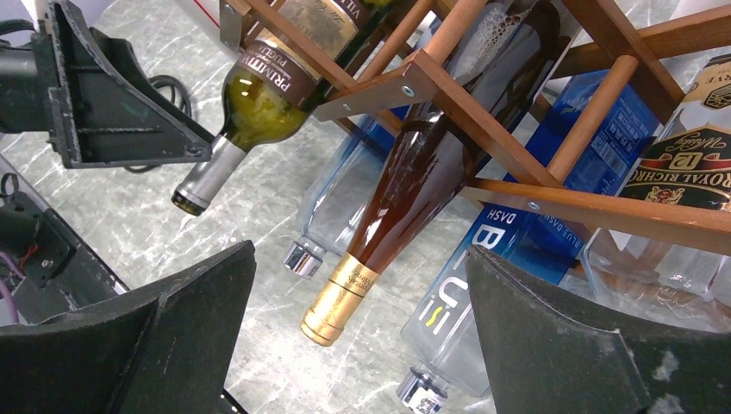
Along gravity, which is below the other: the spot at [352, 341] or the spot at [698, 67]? spot at [352, 341]
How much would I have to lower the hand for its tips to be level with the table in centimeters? 24.6
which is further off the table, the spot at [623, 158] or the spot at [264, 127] spot at [264, 127]
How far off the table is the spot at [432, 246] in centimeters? 0.0
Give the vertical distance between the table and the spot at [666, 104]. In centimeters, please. 13.0
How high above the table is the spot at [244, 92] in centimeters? 17.6
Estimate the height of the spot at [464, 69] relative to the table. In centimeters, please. 17.7
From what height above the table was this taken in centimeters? 38.5
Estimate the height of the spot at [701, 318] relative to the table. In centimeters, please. 16.4
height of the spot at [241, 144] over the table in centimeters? 15.3
